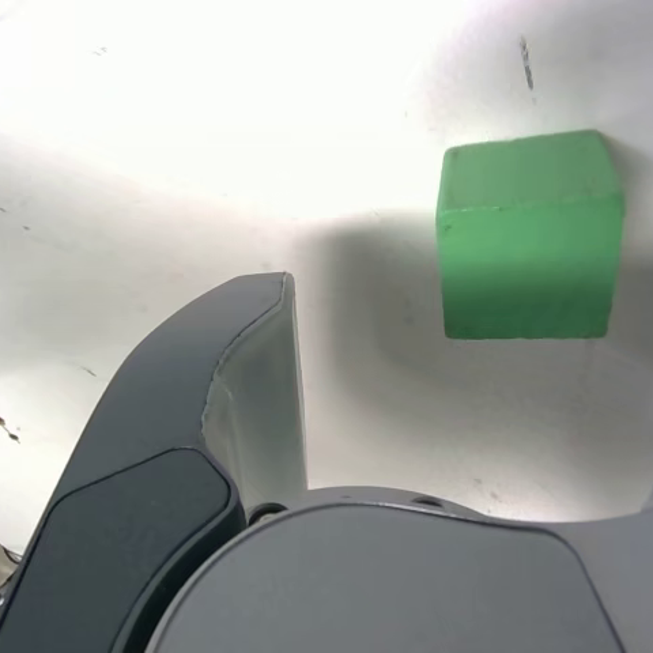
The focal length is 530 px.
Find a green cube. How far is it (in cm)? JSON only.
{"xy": [527, 234], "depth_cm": 12.2}
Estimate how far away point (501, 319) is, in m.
0.137
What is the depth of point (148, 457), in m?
0.075
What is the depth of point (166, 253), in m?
0.207
